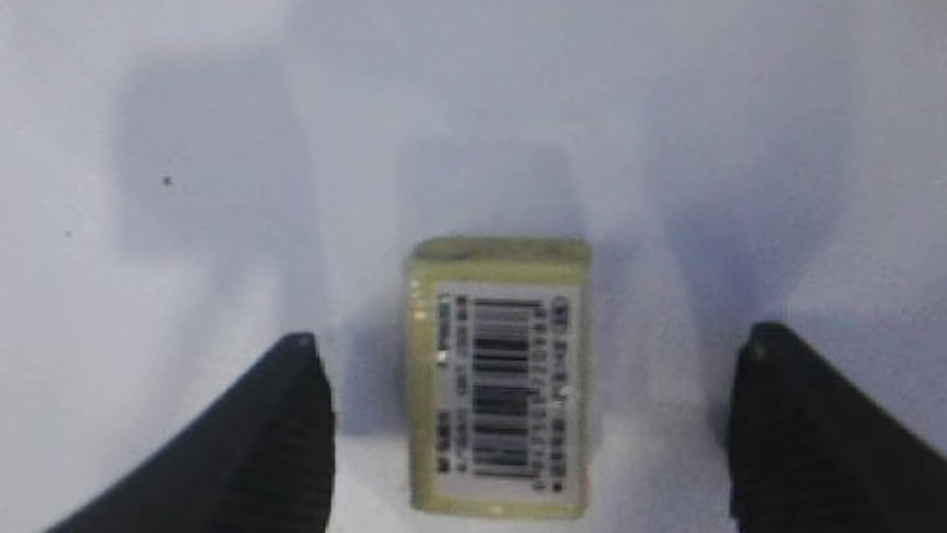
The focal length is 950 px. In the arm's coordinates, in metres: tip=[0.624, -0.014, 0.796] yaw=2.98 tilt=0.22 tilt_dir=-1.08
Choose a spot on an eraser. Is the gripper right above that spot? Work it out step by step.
Eraser: at (498, 398)
Going straight down, the gripper lands at: (525, 358)
Gap right in the picture: about -0.003 m
Gap up in the picture: about 0.000 m
Picture right, in the arm's axes = (cos(yaw), sin(yaw)) = (cos(2.98), sin(2.98)) = (-0.987, 0.161)
Picture up, in the arm's axes = (-sin(yaw), cos(yaw)) = (-0.161, -0.987)
Move = gap right * picture right + gap up * picture up = -0.003 * (-0.987, 0.161) + 0.000 * (-0.161, -0.987) = (0.003, 0.000) m
New position = tip + move = (0.624, -0.014) + (0.003, 0.000) = (0.627, -0.014) m
Distance to move = sqrt(0.003^2 + 0.000^2) = 0.003 m
Lined up (within 0.02 m)? 0.003 < 0.02, so yes
